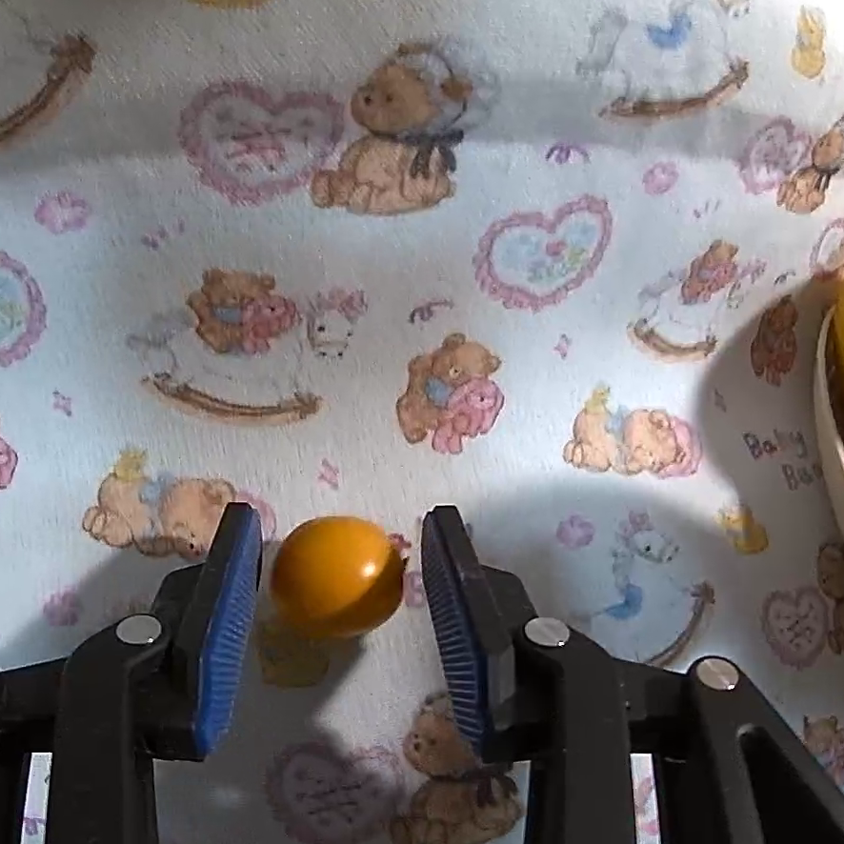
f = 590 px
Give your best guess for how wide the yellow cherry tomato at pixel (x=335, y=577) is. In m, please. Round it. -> about 0.03 m
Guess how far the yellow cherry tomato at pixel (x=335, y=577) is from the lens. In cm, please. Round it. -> about 11 cm
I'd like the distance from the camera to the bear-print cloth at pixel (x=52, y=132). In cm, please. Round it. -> about 9 cm
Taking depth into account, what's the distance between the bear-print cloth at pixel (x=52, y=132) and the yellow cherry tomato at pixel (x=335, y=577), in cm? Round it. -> about 10 cm
